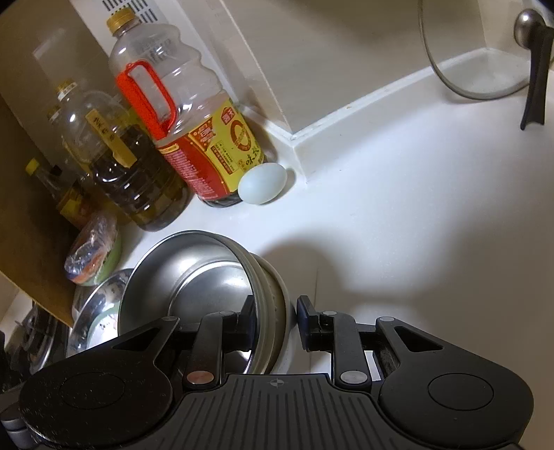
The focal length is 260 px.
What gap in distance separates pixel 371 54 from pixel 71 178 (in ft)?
1.840

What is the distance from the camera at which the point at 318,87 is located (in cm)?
26.2

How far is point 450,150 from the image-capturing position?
254mm

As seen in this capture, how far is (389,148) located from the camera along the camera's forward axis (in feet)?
0.971

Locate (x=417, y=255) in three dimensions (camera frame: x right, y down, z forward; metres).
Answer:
(0.119, 0.025, 0.199)

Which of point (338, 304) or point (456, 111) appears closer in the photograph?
point (338, 304)

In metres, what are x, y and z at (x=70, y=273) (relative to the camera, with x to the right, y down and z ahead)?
(-0.334, 0.073, 0.321)

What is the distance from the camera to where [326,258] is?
0.779ft

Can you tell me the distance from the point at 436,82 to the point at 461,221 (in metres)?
0.241

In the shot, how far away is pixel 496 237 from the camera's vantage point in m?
0.171

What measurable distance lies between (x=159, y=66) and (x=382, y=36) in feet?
0.866

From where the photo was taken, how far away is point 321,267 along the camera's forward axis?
0.235 meters

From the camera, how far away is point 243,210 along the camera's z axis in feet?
1.098

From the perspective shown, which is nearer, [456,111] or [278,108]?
[278,108]

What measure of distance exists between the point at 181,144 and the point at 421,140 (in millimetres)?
288

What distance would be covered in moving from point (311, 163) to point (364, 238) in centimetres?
11.5

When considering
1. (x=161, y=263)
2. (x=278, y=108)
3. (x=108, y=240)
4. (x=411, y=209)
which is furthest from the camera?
(x=108, y=240)

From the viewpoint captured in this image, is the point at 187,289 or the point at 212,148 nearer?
the point at 187,289

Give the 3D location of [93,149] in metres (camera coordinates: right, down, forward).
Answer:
(-0.259, -0.110, 0.294)

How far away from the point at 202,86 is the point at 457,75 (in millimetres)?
381

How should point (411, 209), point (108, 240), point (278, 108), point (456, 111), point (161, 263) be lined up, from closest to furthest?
point (161, 263) < point (411, 209) < point (278, 108) < point (456, 111) < point (108, 240)

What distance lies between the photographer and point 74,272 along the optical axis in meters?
0.323

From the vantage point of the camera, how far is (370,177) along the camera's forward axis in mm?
280
